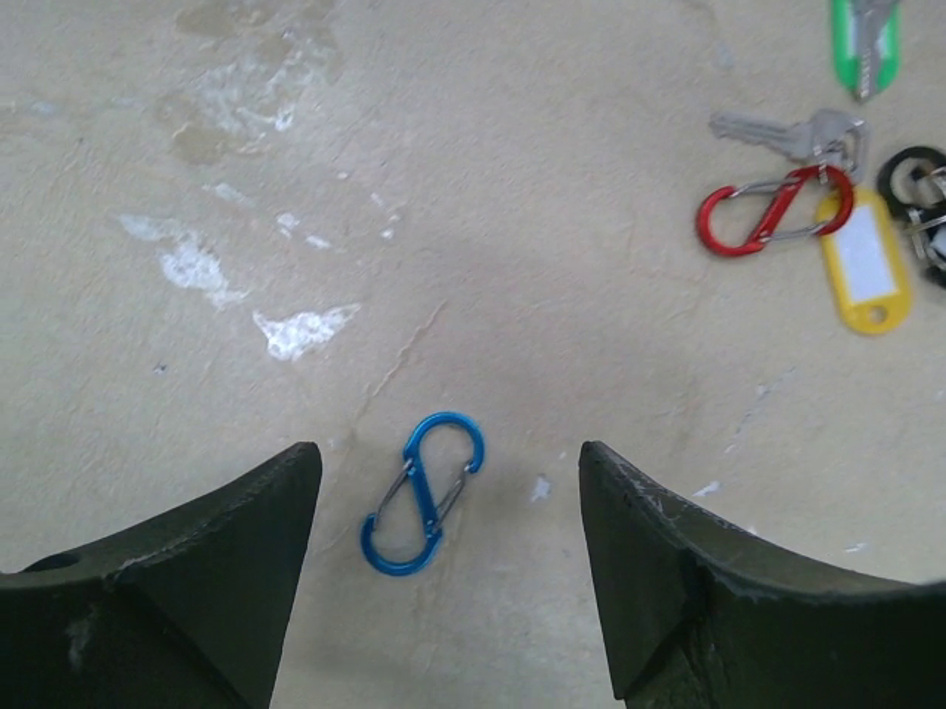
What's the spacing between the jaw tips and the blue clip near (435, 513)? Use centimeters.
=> 3.3 centimetres
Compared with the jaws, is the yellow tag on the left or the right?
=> Right
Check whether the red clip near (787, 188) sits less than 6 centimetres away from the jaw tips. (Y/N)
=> N
